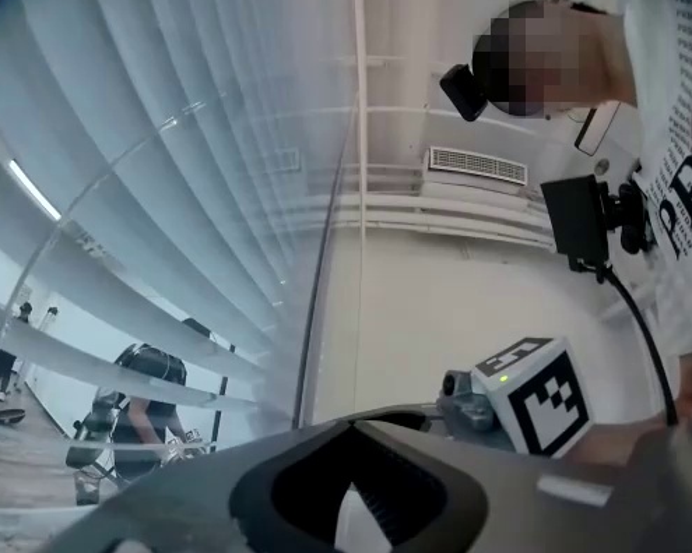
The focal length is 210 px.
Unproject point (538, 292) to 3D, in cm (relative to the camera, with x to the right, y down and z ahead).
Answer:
(178.2, 9.0, 155.6)

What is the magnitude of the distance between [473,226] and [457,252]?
324 millimetres

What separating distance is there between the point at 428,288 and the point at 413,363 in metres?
0.620

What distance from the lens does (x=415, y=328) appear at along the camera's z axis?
1.451m

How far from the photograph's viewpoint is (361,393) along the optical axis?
1.234m

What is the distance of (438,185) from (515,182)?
585 mm

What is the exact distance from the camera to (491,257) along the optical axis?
5.791 ft

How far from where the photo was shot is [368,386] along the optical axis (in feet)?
4.125

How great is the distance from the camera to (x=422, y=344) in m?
1.387

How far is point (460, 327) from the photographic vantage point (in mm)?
1431

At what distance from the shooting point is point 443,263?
174.6 cm

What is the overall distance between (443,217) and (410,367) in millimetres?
1169

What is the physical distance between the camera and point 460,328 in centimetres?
142.7

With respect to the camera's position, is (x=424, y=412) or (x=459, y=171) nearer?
(x=424, y=412)

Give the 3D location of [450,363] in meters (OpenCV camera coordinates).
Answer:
(0.735, 0.591, 1.295)

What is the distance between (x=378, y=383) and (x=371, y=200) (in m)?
1.298

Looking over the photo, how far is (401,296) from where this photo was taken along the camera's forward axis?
1.598 meters

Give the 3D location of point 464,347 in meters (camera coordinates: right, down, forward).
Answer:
(0.864, 0.491, 1.350)

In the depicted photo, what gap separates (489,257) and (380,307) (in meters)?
1.179
